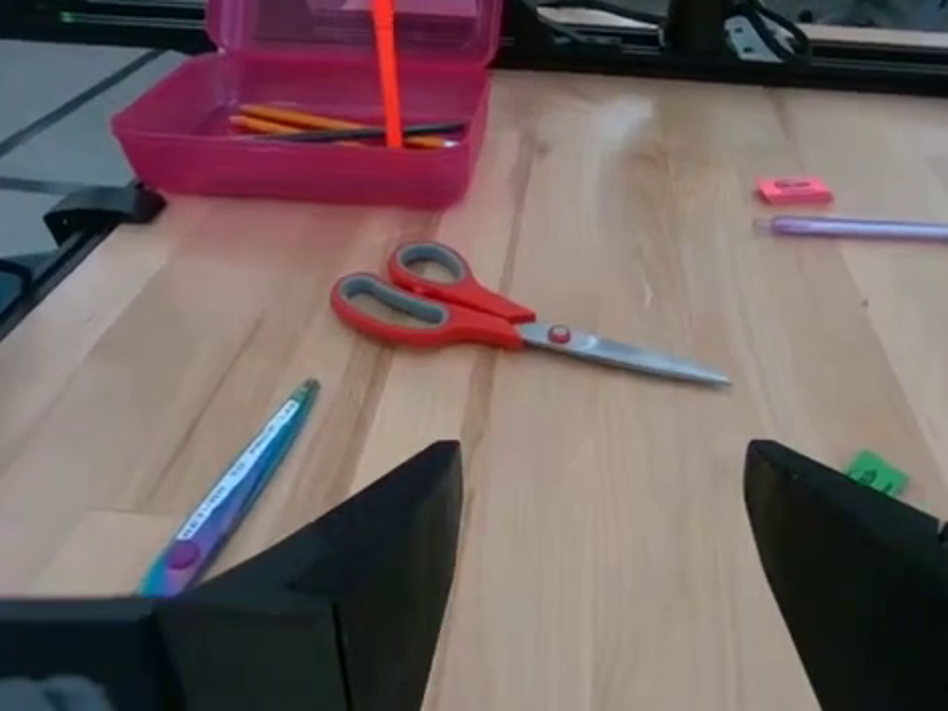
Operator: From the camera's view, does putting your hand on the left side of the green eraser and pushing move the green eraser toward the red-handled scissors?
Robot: No.
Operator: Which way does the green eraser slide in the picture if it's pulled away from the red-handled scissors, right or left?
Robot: Right.
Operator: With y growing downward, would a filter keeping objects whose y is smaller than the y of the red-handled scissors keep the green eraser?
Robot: No.
